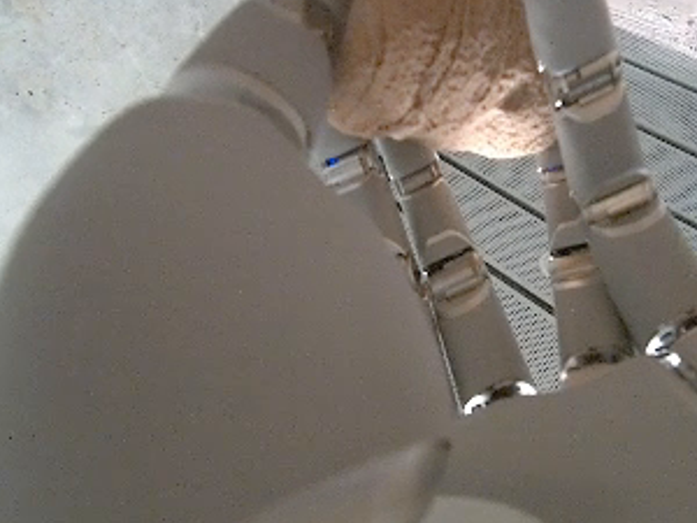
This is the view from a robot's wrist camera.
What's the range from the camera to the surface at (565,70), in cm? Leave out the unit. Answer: 10.4
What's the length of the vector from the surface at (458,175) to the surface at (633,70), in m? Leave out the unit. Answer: 0.594
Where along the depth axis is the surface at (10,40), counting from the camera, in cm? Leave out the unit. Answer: 81.1
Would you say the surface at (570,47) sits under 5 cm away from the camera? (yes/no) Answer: no
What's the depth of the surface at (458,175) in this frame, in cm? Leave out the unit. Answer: 146.8
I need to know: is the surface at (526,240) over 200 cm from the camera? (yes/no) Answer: no
